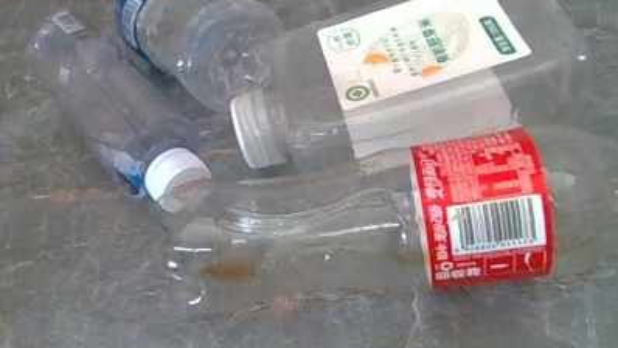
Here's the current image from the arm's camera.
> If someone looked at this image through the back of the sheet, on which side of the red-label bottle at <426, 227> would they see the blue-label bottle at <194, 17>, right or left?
right
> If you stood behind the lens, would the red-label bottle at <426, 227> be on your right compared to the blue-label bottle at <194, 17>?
yes
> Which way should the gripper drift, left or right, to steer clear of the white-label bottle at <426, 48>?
left
